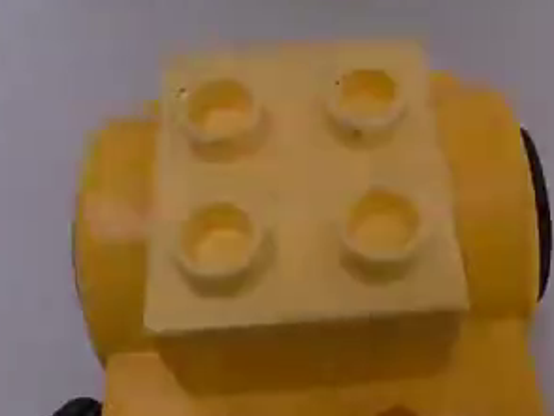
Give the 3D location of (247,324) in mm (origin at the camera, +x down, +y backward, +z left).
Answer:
(11, -72, 3)

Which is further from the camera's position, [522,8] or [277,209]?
[522,8]

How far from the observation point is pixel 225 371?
7.9cm

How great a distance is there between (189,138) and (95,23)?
0.266 ft

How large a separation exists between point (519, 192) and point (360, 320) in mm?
27

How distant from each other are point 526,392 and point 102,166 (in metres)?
0.055

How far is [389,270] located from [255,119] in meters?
0.022

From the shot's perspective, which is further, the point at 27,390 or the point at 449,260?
the point at 27,390

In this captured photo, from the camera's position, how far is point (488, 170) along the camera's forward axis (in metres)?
0.085

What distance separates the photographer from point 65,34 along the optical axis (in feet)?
0.495

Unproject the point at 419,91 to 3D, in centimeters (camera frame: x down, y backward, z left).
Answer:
(-1.3, -8.3, -1.6)

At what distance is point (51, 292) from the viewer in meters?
0.122

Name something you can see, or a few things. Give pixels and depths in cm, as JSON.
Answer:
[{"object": "pale yellow block", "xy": [300, 256], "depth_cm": 7.4}]

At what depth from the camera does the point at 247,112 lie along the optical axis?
0.272ft

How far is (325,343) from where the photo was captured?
75 mm

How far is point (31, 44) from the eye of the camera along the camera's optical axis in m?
0.151

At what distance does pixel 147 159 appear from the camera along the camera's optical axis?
0.291 feet

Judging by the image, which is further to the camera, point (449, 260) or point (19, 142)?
point (19, 142)
